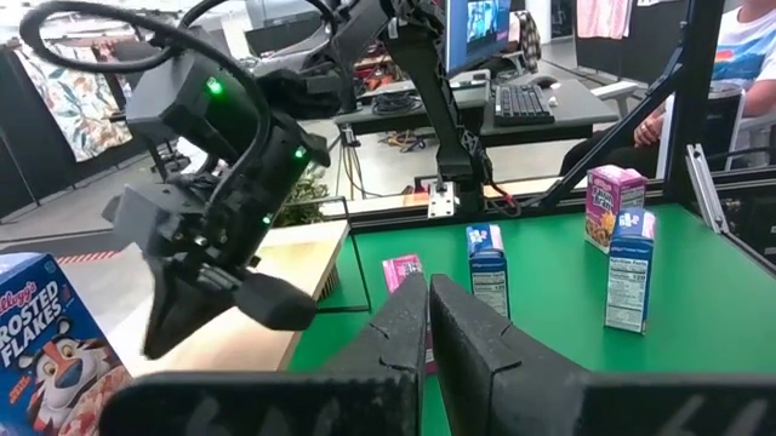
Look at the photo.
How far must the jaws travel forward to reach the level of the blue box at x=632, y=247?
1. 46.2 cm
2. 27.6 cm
2
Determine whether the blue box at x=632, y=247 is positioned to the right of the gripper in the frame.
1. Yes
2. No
1
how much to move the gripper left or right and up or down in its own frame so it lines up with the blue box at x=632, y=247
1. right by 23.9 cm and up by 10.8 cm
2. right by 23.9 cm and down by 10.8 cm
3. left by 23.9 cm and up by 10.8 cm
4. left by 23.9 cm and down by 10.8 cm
2
